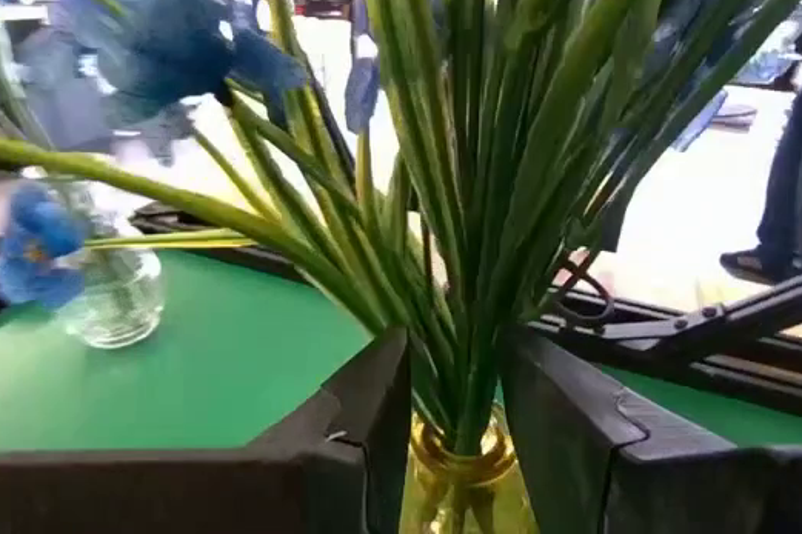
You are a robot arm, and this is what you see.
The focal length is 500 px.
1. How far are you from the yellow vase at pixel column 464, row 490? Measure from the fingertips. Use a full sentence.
Measured from the fingertips, the yellow vase at pixel column 464, row 490 is 43 millimeters away.
